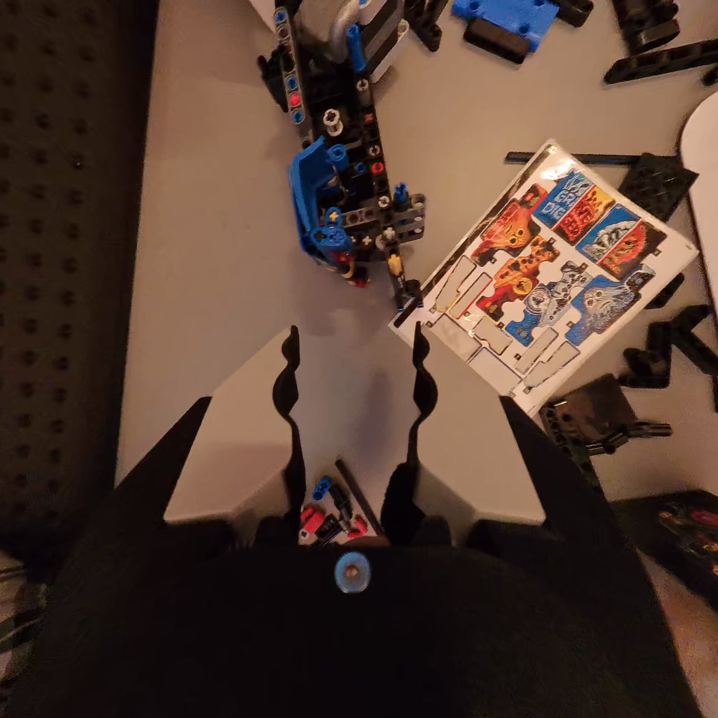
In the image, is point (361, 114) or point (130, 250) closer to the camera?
point (361, 114)

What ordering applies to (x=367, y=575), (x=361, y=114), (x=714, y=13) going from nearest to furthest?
(x=367, y=575), (x=361, y=114), (x=714, y=13)

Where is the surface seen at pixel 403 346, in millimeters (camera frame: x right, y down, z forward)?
(29, -8, 204)

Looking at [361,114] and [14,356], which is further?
[14,356]

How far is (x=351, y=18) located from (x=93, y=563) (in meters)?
0.218

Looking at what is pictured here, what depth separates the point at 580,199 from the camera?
185 millimetres

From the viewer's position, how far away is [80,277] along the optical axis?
0.654ft

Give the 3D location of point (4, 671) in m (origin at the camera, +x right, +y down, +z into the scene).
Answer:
(-0.220, 0.194, 0.192)

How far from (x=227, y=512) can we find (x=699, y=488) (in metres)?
0.273

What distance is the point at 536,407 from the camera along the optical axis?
0.197 metres

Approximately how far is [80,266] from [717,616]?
36.3 cm

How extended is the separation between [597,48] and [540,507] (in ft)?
0.865

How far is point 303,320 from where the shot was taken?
0.686 feet

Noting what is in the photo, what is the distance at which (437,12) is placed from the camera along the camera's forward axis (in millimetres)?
184

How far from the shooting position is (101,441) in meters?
0.216

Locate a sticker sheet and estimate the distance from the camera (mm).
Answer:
[547,267], 191 mm

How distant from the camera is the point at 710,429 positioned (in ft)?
0.622

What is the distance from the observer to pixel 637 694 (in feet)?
0.130
